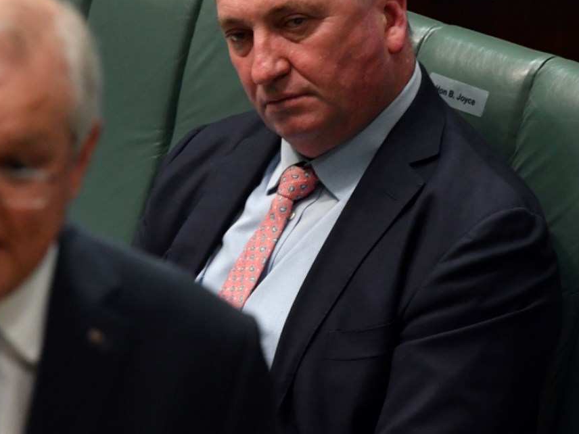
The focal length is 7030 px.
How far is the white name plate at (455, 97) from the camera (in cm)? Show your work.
Edges: (428, 74), (488, 95)
Real size ≈ 5.2 cm
Size in pixels = √((488 − 428)² + (95 − 74)²) = 64 px
Distance from the camera = focal length × real size ÷ size in pixels = 7030 × 5.2 ÷ 64 = 571.2 cm
